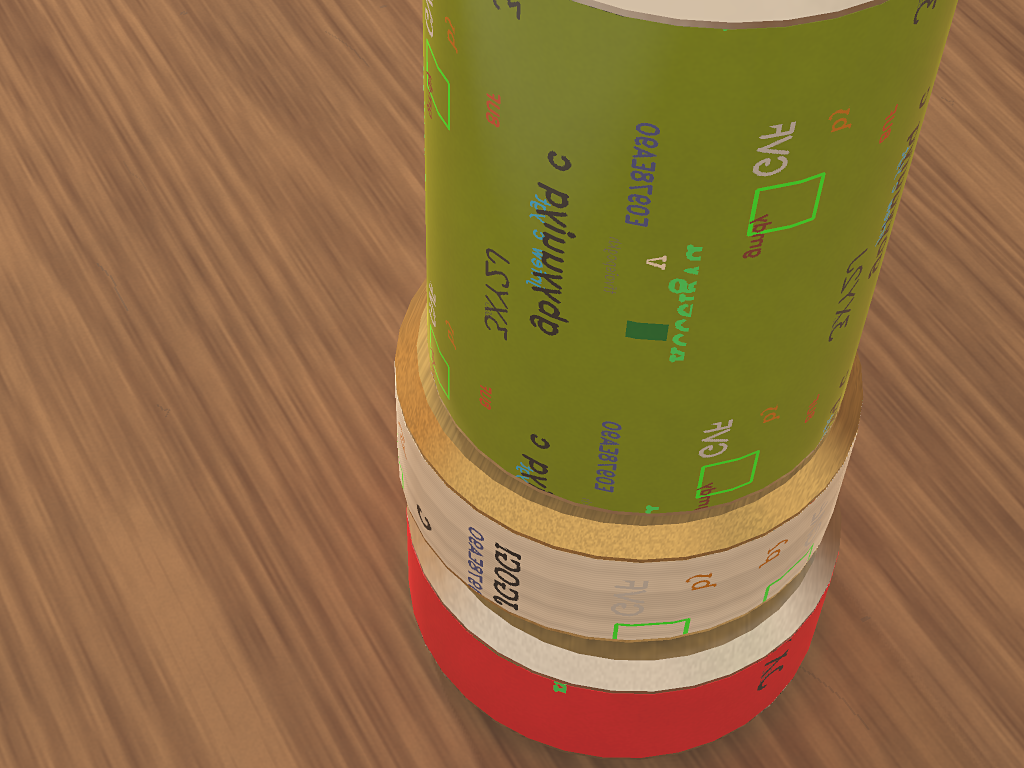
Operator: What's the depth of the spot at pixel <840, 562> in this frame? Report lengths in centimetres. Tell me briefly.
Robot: 36.3 cm from the camera.
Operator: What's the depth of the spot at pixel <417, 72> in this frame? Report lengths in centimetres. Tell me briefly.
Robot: I'd say 45.8 cm.
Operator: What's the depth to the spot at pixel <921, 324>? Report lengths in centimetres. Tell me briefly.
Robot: 40.7 cm from the camera.
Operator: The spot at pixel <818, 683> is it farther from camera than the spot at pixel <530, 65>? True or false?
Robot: True
